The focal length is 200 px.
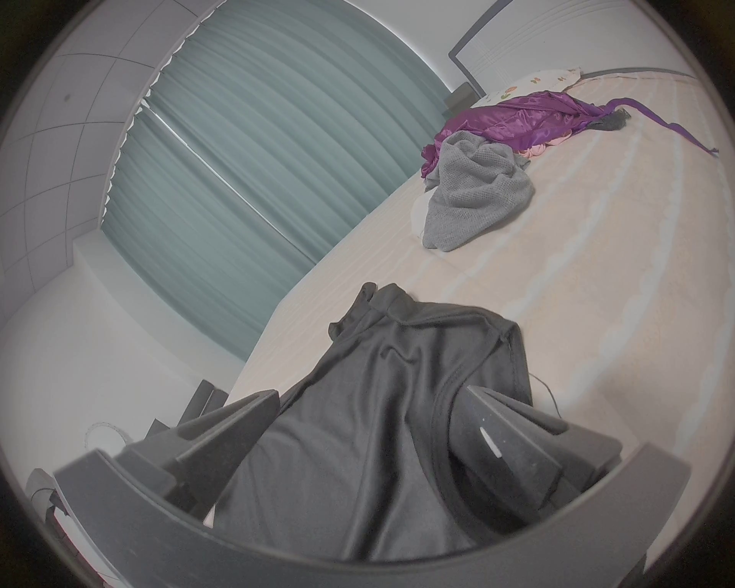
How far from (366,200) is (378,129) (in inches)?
20.57

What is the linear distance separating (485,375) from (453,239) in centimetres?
18.3

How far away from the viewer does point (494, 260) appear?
0.613 ft

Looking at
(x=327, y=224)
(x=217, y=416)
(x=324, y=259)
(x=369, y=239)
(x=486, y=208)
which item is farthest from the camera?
(x=327, y=224)

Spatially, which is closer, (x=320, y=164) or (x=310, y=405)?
(x=310, y=405)

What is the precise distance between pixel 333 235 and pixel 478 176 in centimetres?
136.9

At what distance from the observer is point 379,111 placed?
1064 millimetres

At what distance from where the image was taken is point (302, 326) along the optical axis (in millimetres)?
534

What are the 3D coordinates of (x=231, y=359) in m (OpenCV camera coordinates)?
(-1.622, 0.775, 2.018)

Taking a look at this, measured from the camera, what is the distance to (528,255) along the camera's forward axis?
0.157 meters

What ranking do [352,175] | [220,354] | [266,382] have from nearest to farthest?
[266,382]
[352,175]
[220,354]

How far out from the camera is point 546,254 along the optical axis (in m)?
0.141

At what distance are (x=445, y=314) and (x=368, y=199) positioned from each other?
1.397 meters

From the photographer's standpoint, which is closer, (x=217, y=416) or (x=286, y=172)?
(x=217, y=416)

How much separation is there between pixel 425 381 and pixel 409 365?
3.6cm

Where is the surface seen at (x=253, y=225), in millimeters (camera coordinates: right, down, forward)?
(-904, -549, 1403)

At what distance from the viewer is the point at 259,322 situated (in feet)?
6.154

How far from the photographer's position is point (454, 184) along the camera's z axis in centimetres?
23.7

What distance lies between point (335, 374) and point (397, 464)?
0.153 meters

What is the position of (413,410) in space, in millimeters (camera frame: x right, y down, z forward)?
(35, 89, 137)

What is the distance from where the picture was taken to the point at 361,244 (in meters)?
0.674

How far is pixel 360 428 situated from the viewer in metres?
0.168

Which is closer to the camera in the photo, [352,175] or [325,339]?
[325,339]
